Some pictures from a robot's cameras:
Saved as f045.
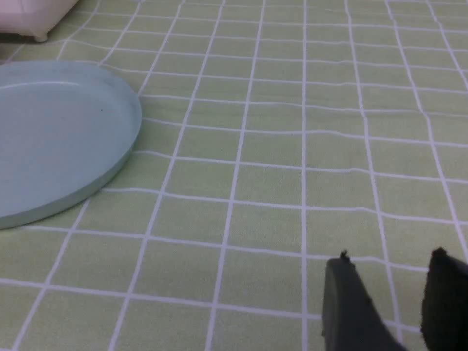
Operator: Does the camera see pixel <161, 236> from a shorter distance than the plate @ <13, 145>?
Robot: Yes
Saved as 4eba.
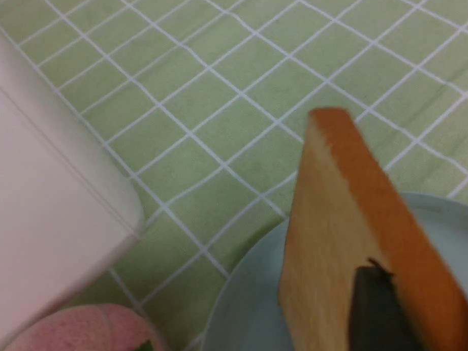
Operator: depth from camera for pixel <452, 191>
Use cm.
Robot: 26.0 cm
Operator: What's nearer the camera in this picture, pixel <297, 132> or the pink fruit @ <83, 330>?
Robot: The pink fruit @ <83, 330>
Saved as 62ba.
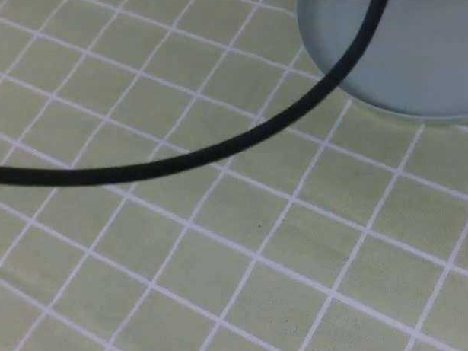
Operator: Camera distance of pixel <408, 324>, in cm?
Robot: 33.4 cm
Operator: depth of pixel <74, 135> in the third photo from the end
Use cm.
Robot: 33.5 cm
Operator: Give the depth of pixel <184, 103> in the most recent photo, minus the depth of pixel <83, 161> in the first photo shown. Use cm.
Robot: 13.3 cm
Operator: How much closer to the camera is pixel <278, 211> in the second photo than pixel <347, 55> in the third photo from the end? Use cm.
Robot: 15.5 cm
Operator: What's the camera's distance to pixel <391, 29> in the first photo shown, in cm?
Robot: 46.9 cm
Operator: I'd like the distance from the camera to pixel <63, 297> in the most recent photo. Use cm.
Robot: 40.5 cm
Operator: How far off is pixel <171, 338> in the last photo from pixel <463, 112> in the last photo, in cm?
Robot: 20.2 cm
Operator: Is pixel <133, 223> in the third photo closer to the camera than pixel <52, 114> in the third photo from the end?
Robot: No
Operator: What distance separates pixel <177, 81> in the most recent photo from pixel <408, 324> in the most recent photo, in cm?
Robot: 22.1 cm
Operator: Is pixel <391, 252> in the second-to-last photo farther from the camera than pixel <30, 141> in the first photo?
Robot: No
